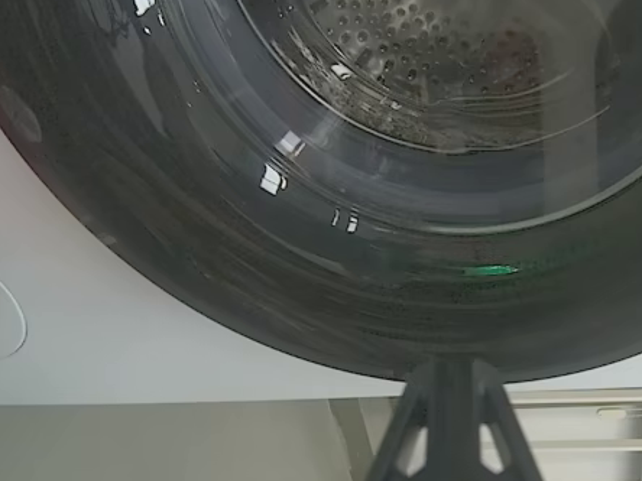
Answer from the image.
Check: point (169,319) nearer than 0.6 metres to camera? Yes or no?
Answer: Yes.
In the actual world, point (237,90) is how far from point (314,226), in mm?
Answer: They're about 88 millimetres apart.
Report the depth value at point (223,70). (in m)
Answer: Estimated at 0.412 metres.
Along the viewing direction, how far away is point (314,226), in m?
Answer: Maybe 0.439 metres.
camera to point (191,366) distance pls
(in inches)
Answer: Roughly 19.0 inches from the viewpoint.
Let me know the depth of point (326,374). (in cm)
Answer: Around 46.2 centimetres.
